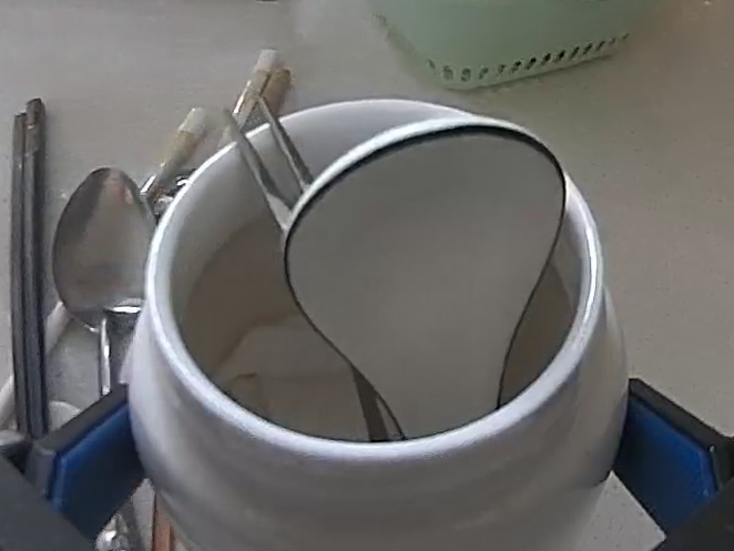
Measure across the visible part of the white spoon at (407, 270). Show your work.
Real size: about 4.1 cm
Edge pixels: (368, 382), (462, 115)
Apparent size = sqrt((462 - 368)^2 + (382 - 115)^2) = 283 px
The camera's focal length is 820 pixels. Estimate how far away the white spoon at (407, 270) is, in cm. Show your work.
Distance from the camera = focal length * real size / apparent size = 820 * 4.1 / 283 = 11.9 cm
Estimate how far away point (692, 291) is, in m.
0.259
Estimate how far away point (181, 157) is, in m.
0.305
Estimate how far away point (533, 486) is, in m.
0.094
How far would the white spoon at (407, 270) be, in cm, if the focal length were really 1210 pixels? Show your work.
Distance from the camera = focal length * real size / apparent size = 1210 * 4.1 / 283 = 17.5 cm
